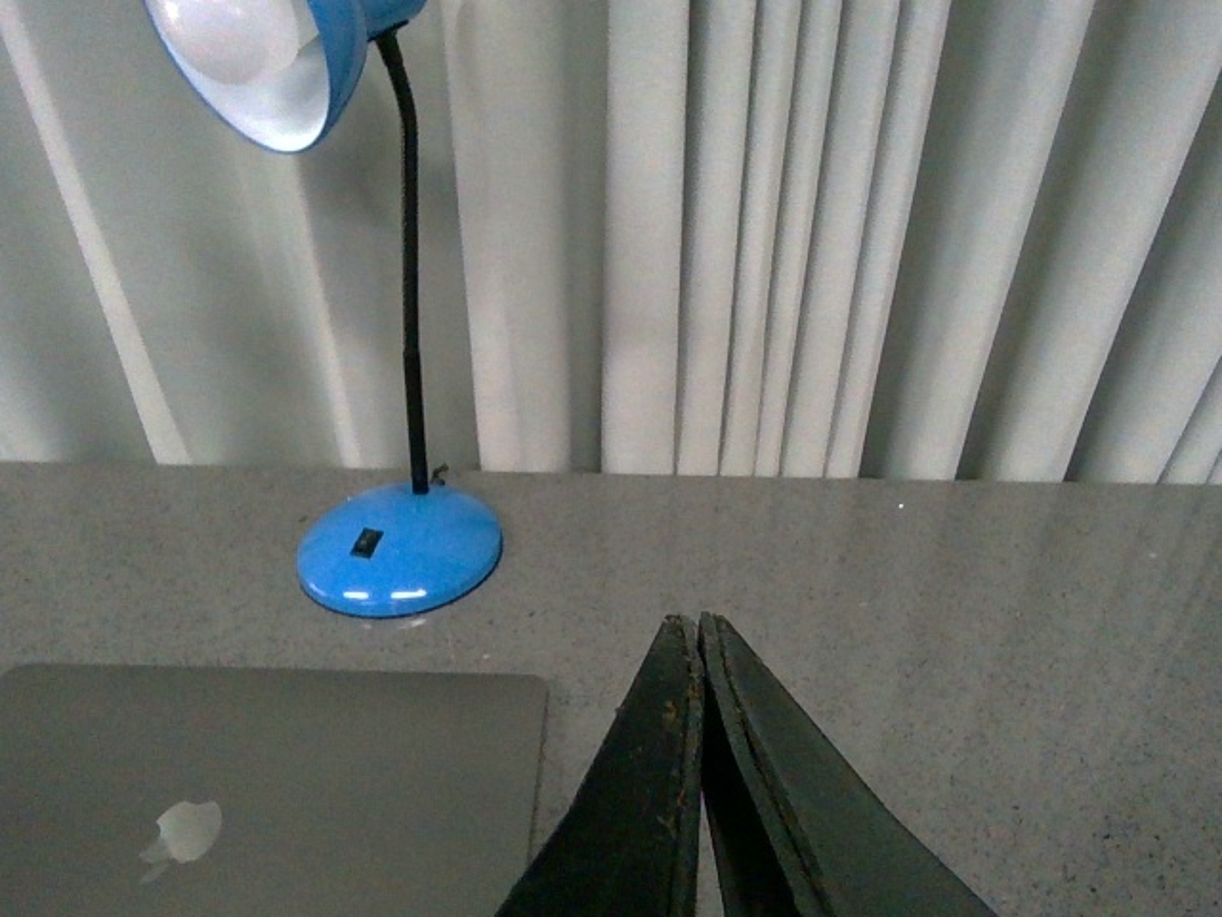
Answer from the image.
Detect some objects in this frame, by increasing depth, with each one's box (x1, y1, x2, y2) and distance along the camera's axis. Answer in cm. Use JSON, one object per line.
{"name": "blue desk lamp", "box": [145, 0, 502, 617], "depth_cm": 35.7}
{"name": "gray laptop", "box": [0, 665, 546, 917], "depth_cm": 36.2}
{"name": "white curtain", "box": [0, 0, 1222, 483], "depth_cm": 54.9}

